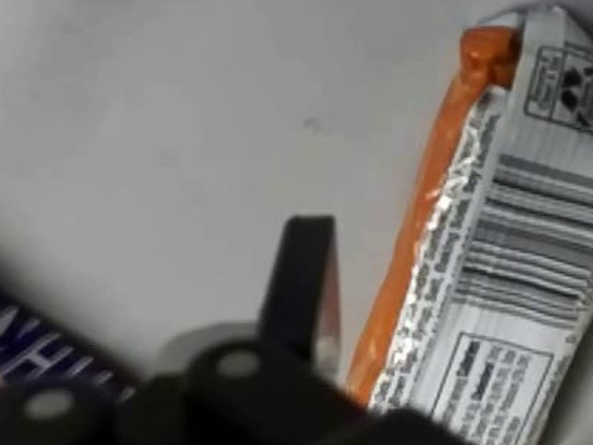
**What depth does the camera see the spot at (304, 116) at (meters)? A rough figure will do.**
0.22 m

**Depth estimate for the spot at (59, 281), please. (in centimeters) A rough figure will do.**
25 cm

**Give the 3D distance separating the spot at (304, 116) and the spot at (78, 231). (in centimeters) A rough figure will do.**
6 cm

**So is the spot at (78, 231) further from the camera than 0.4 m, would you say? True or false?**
False

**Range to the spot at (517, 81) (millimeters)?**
186 mm

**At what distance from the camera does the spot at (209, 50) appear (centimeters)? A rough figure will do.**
21 cm

